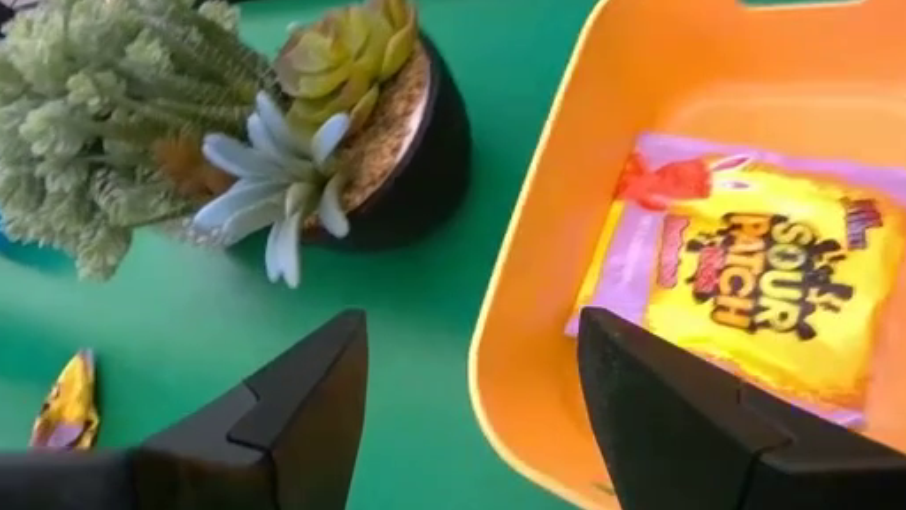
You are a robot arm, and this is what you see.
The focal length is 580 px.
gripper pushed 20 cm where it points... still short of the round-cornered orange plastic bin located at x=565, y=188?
no
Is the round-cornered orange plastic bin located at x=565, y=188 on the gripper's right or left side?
right
